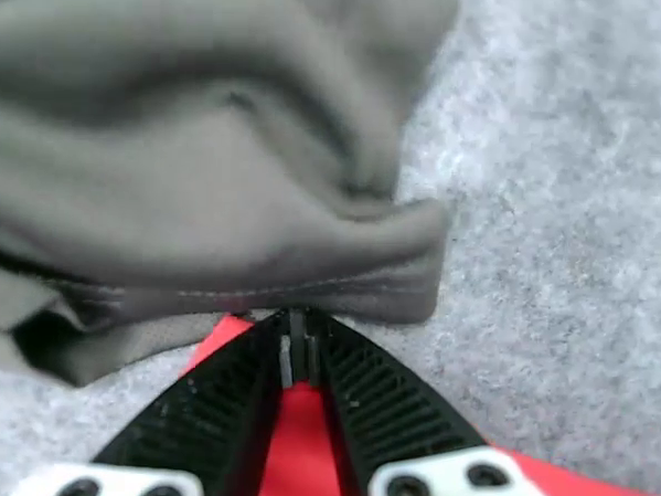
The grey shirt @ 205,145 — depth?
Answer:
104mm
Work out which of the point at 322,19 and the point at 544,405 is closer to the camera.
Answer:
The point at 322,19
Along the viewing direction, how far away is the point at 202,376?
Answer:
98mm
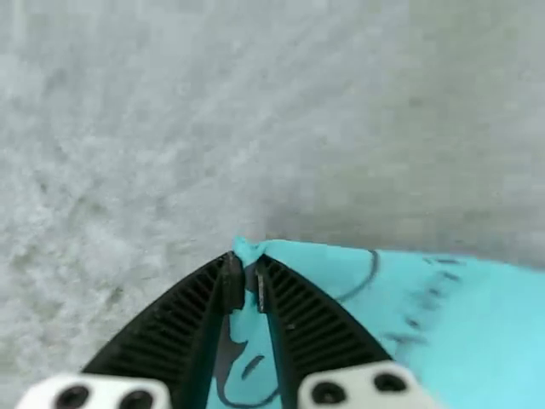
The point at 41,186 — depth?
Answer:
135mm
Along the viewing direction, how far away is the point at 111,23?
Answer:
124mm
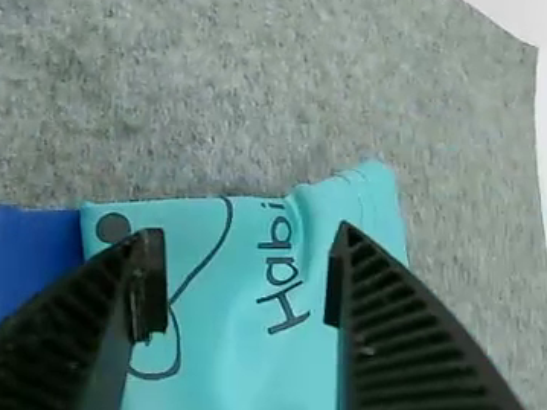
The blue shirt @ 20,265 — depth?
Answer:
180mm
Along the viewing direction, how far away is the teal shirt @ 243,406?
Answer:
210mm
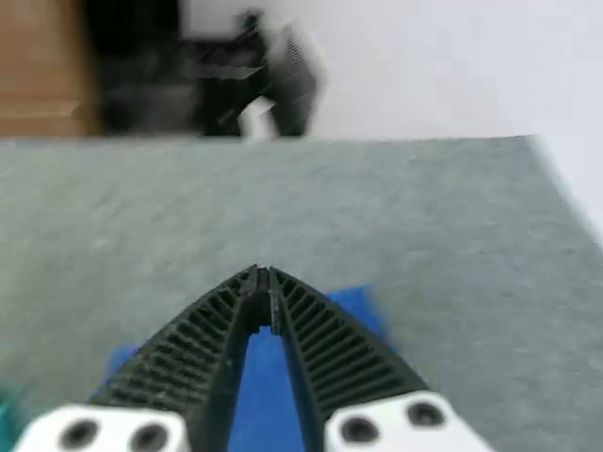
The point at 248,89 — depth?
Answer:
1150mm
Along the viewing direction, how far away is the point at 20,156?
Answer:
362mm
